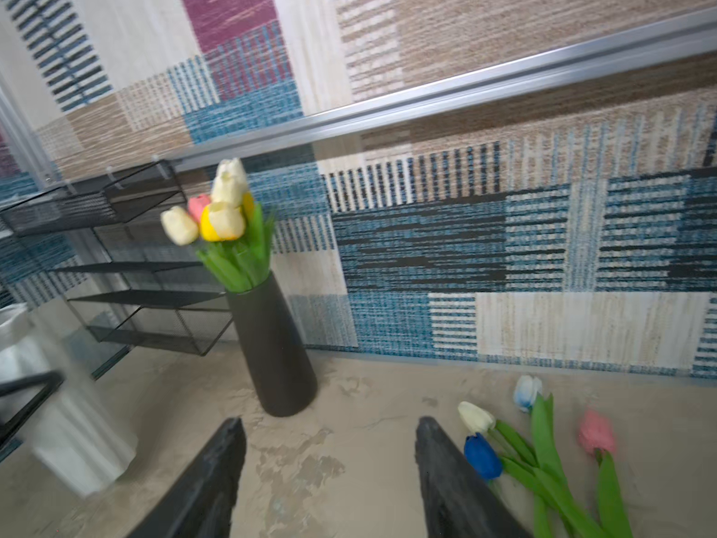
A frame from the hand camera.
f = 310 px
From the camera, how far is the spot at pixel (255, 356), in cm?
44.3cm

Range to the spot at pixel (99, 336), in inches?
25.7in

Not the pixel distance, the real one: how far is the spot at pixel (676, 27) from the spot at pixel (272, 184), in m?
0.465m

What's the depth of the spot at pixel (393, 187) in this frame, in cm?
45.5cm

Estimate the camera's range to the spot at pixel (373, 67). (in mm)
384mm

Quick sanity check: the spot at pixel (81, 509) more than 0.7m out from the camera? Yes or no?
No

